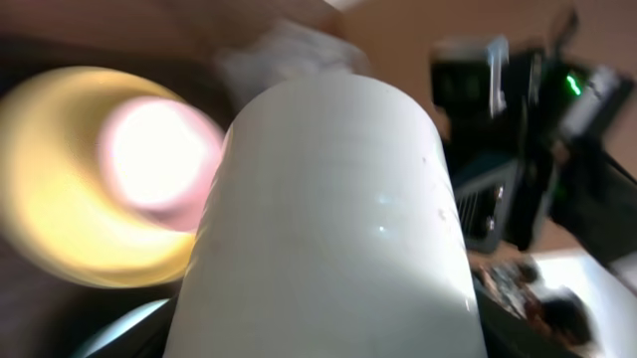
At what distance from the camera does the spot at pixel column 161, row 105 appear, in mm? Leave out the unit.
313
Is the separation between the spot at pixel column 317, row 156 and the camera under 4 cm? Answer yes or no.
No
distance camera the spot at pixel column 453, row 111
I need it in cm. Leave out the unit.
22.3
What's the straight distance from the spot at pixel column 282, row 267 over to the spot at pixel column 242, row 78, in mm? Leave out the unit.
428
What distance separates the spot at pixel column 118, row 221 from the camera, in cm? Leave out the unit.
26.2
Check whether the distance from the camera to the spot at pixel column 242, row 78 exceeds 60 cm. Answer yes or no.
No
